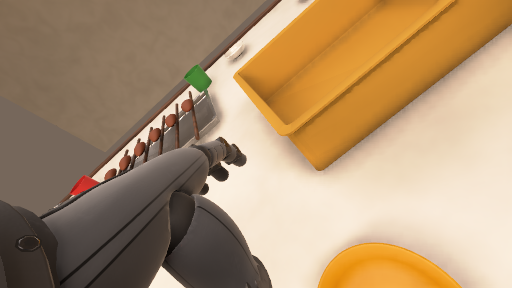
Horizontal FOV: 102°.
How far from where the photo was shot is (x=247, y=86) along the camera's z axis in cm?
46.8

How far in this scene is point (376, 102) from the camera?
329 mm

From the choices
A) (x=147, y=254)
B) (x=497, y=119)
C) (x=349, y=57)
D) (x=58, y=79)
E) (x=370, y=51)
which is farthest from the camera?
(x=58, y=79)

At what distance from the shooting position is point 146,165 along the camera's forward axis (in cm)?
9.1

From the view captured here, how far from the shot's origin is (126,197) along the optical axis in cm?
6.6

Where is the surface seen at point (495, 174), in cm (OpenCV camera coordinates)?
(27.9, 3.5, 24.3)

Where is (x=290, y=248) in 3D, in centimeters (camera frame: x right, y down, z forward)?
(5.5, 16.7, 33.3)

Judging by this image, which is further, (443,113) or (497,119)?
(443,113)

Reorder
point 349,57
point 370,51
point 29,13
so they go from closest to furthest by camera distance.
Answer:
point 370,51
point 349,57
point 29,13

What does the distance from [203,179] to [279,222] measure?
0.967ft

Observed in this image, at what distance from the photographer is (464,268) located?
215mm

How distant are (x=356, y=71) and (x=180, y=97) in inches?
44.90

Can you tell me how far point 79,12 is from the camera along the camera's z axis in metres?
3.864

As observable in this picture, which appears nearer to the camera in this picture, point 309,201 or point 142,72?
point 309,201

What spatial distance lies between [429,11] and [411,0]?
321 mm

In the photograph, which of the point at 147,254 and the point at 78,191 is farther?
the point at 78,191

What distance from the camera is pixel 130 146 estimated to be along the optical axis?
1.268 m

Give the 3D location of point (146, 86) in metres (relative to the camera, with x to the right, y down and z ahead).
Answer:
(-2.550, -1.339, 4.861)

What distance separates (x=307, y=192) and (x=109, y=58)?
542.5 centimetres

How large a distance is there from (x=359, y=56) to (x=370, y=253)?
434 millimetres

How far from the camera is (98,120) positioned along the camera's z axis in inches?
193.96

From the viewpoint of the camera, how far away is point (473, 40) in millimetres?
323

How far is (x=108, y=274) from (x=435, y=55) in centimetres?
43.8
